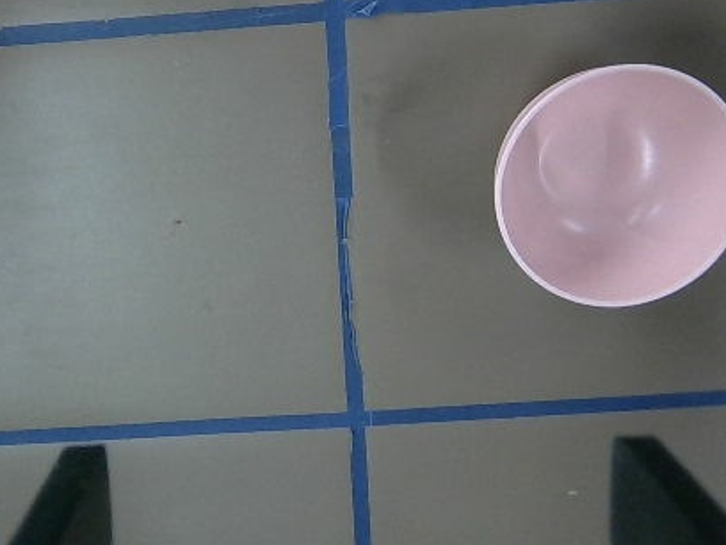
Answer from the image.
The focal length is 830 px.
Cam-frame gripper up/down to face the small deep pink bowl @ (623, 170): up
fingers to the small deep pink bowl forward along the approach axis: 29 cm
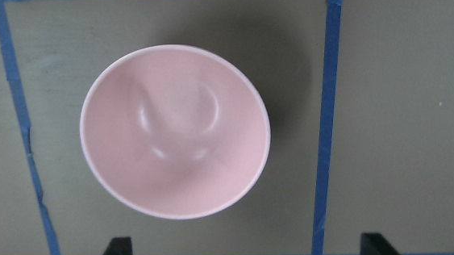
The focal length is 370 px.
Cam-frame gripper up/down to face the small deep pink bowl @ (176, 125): up
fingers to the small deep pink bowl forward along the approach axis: 13 cm
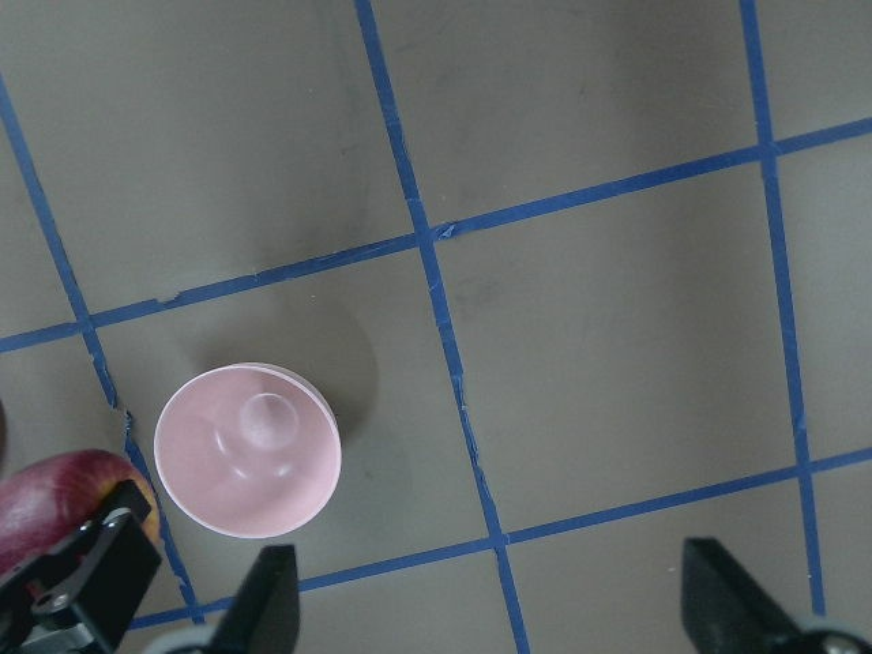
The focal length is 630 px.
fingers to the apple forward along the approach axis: 12 cm
